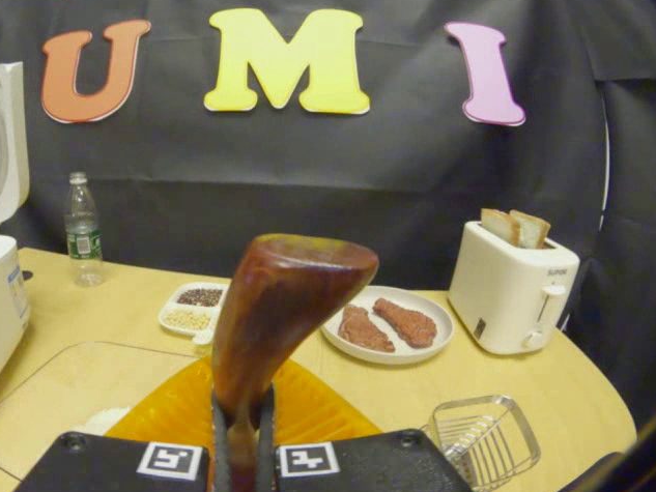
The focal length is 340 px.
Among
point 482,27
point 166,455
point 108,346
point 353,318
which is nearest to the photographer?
point 166,455

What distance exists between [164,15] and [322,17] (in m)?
0.383

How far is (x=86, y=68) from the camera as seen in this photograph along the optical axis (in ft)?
1.697

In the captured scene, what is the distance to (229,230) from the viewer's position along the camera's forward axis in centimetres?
70.3

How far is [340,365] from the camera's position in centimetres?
39.2

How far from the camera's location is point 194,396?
3.99 inches

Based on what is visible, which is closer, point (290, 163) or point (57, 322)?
point (57, 322)

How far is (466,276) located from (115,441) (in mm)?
538

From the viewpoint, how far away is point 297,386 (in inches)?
4.56

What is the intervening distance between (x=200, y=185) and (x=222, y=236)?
0.453 ft

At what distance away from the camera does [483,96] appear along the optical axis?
2.092 ft

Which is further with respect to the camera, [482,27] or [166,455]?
[482,27]

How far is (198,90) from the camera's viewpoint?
0.610 metres

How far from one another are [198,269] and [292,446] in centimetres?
71.3

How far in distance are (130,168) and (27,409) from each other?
62.0 centimetres

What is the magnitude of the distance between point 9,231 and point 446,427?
99.3 cm

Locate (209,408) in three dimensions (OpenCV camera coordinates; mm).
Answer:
(-36, 64, 96)

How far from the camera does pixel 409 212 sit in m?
0.716

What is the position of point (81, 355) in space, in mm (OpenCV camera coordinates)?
(-285, 162, 298)

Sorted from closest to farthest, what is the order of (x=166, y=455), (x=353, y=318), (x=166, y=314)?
(x=166, y=455) < (x=166, y=314) < (x=353, y=318)

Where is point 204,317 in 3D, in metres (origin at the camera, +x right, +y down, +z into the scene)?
(-0.172, 0.120, 0.441)

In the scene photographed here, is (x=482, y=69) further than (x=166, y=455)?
Yes

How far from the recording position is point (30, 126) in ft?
1.634
